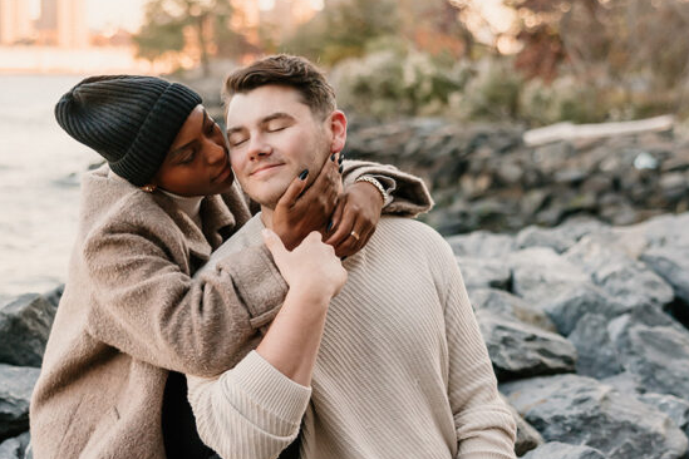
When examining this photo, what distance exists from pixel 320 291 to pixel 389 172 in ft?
1.39

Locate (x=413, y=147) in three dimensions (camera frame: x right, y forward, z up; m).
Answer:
(0.81, 13.45, 0.98)

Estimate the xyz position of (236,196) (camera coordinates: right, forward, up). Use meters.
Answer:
(-0.22, 2.24, 0.07)

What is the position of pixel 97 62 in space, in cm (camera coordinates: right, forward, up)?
(-1124, 5001, 764)

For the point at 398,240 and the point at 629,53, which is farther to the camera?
the point at 629,53

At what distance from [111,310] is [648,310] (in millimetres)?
2766

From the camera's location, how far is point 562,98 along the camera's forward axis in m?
14.9

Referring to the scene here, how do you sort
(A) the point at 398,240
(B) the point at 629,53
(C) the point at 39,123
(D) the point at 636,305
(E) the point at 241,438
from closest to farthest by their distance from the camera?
(E) the point at 241,438, (A) the point at 398,240, (D) the point at 636,305, (B) the point at 629,53, (C) the point at 39,123

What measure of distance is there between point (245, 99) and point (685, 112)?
43.7 feet

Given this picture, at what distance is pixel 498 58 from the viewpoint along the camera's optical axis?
17.8 metres

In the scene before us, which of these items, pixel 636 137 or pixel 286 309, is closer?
pixel 286 309

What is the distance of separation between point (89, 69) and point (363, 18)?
30315mm

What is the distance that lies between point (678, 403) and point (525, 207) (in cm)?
847

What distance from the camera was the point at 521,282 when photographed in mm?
4627

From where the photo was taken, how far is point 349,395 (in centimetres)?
188

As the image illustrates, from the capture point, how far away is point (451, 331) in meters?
2.04

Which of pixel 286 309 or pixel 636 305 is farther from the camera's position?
pixel 636 305

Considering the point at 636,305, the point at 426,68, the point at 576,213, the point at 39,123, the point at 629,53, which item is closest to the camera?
the point at 636,305

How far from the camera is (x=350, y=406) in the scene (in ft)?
6.14

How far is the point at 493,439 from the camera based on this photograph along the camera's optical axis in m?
1.96

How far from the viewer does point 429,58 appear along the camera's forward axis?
719 inches

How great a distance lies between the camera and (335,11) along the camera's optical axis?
946 inches

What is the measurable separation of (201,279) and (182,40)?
3650 cm
